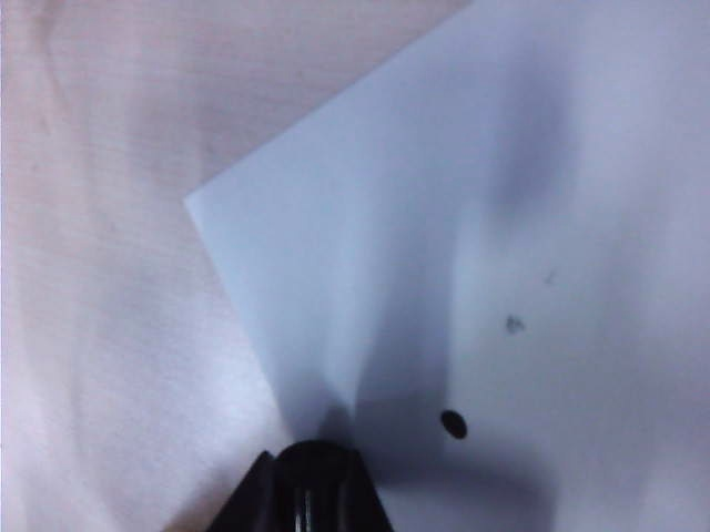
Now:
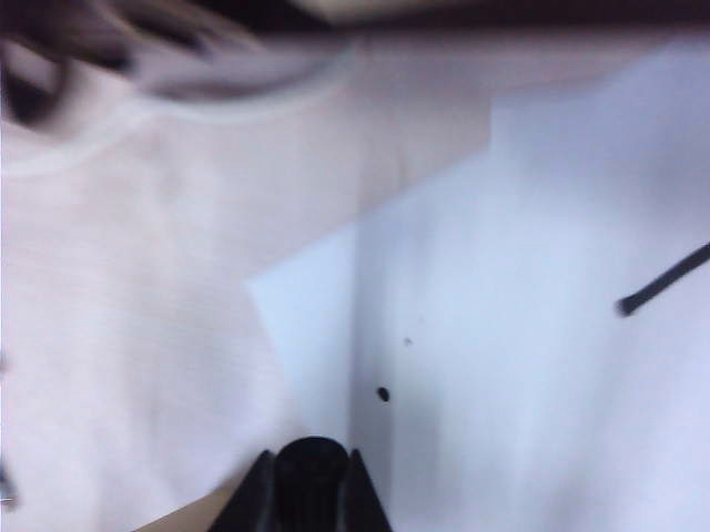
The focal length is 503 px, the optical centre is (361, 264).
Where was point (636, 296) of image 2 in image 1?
out of view
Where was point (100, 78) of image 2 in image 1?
out of view
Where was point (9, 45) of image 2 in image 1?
out of view
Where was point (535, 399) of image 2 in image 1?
out of view
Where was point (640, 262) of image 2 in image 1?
out of view
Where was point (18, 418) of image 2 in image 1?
out of view
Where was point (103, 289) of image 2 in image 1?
out of view
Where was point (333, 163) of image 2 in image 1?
out of view
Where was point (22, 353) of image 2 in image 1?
out of view
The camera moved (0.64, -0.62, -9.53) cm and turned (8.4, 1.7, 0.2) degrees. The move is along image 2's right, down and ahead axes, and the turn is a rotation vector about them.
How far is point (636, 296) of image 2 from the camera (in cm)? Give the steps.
Match in image 1: out of view, so can't triangulate
Estimated depth ≈ 14.3 cm
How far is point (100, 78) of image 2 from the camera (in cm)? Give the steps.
Match in image 1: out of view, so can't triangulate
Estimated depth ≈ 23.2 cm
